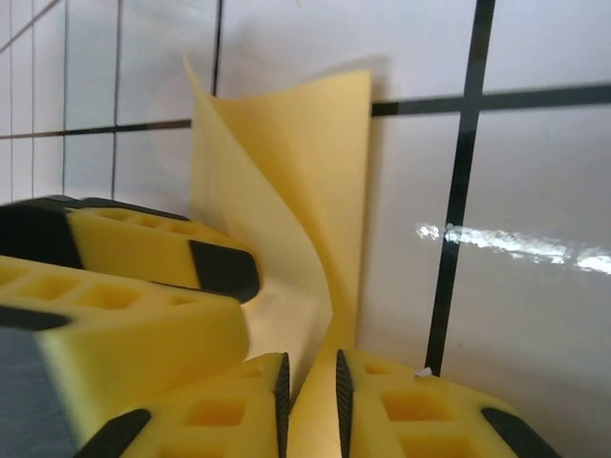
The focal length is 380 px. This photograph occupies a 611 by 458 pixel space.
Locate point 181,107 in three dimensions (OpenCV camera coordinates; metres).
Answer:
(-0.053, -0.054, 0.162)

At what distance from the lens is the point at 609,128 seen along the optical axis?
2.54 inches

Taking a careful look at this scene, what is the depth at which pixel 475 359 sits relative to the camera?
8.1cm

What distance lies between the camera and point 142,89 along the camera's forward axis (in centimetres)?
18.8

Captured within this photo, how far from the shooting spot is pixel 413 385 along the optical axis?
7.1 centimetres

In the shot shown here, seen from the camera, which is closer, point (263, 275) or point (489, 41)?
point (489, 41)

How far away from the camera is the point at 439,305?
8.6cm

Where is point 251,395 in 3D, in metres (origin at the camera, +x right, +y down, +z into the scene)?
(-0.010, 0.030, 0.069)

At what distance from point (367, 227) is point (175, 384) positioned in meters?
0.058

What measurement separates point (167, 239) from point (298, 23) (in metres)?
0.077

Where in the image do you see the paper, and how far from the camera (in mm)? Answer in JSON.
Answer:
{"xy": [296, 171], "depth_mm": 115}

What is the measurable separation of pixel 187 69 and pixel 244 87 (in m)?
0.043

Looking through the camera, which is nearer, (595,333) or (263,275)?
(595,333)

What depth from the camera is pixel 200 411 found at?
6.8cm

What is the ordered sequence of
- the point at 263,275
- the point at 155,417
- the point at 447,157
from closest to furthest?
the point at 155,417 → the point at 447,157 → the point at 263,275

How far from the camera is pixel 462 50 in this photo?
81 mm

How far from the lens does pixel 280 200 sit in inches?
4.52

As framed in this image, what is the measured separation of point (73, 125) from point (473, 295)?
0.287 m
